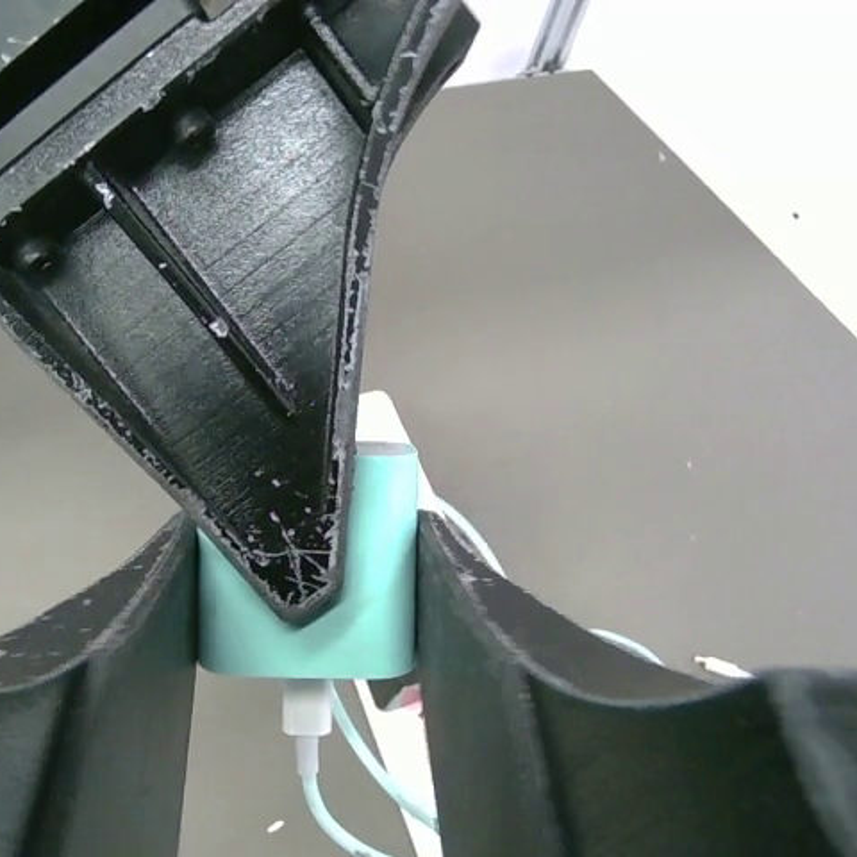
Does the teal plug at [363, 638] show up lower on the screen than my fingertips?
yes
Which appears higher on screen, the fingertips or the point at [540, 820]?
the fingertips
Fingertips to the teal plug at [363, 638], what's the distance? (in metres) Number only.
0.030
